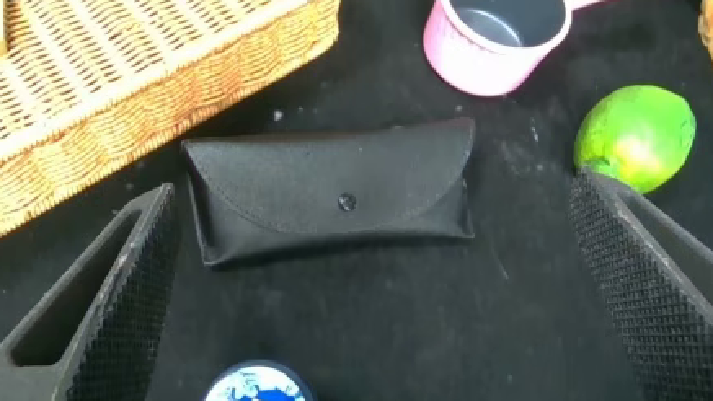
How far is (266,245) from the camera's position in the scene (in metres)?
0.292

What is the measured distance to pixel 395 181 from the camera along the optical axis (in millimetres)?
304

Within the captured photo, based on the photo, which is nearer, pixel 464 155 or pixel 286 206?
pixel 286 206

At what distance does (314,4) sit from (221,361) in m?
0.214

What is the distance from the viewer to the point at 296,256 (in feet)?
1.008

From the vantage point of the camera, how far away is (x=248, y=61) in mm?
316

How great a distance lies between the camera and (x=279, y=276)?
30.2cm

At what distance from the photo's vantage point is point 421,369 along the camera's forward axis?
0.966 ft

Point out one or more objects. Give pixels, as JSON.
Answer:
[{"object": "black glasses case", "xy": [330, 188]}]

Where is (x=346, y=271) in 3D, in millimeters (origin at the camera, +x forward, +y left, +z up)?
(310, 6, -42)

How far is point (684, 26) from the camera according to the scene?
44.1 cm

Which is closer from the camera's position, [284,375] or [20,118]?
[284,375]

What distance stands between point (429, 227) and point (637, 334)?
0.207 metres

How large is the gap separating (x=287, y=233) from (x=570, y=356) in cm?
18.0

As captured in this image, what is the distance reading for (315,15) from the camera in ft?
1.085

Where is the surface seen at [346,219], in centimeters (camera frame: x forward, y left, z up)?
(29.5, 0.6, -1.1)

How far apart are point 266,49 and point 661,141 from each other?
0.787 feet

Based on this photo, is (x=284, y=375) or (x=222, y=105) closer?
(x=284, y=375)
